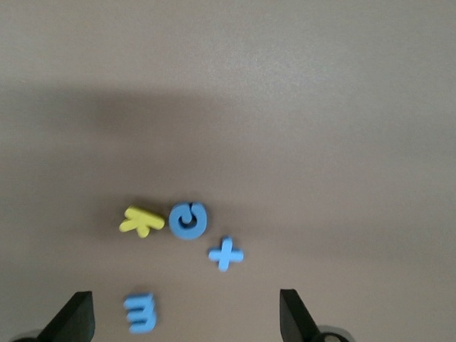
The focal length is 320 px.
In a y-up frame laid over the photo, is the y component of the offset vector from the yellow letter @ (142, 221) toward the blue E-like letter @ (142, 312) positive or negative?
negative
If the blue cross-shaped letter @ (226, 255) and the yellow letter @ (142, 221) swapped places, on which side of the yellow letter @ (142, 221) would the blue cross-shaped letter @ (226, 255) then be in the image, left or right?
left
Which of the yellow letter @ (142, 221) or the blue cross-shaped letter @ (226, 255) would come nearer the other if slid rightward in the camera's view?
the yellow letter
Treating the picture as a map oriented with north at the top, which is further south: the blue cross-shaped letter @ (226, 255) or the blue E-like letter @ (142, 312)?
the blue E-like letter
